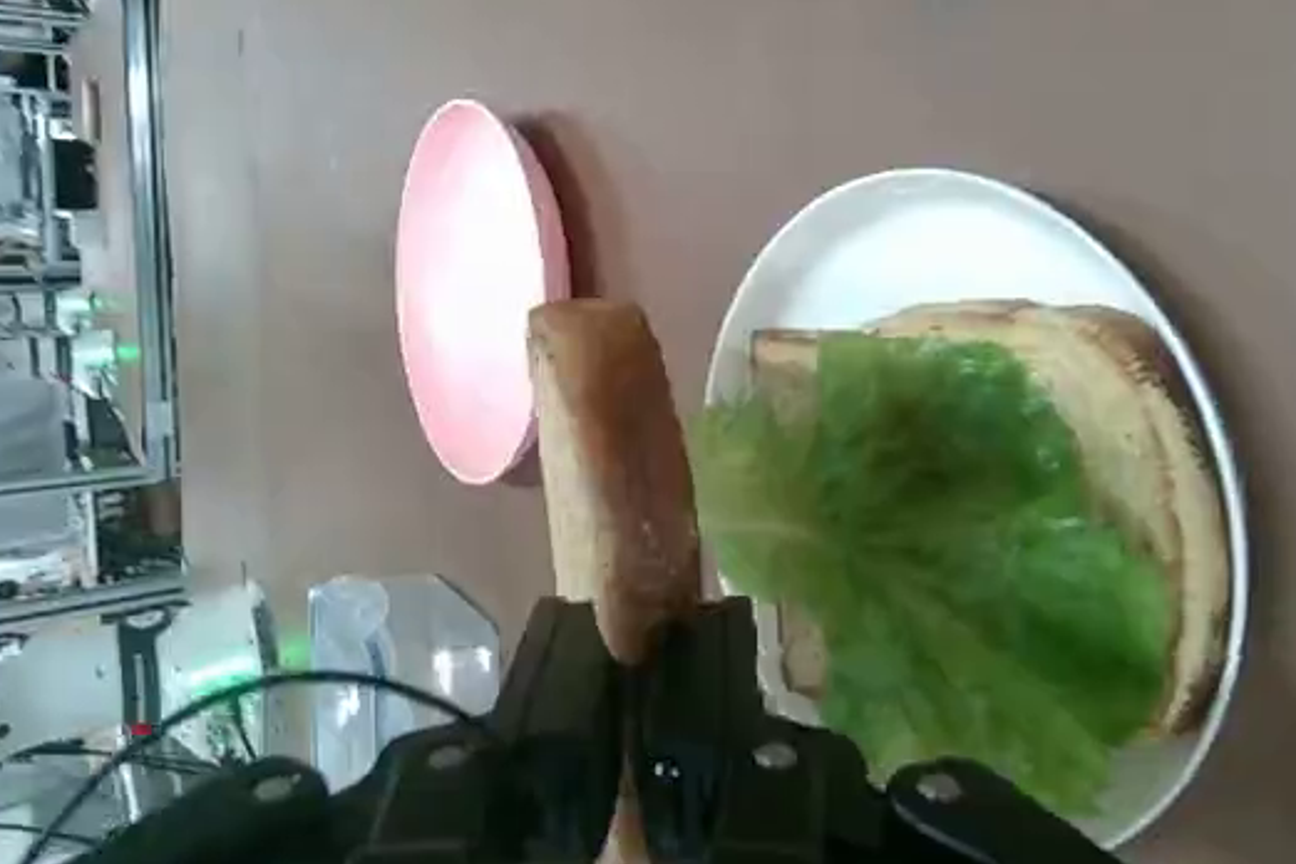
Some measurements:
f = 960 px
1. Okay, and how long is the green lettuce leaf in centimeters?
Approx. 11.8 cm
2. Could you check which is nearer to the camera, the plate near (480, 244) or the toast slice near (1098, 361)?
The toast slice
3. Next, the distance between the green lettuce leaf near (909, 505) and the plate near (480, 244). I need it in centimeters.
Approx. 35.0 cm
4. Distance of the green lettuce leaf from the lens in centimeters?
Approx. 23.4 cm
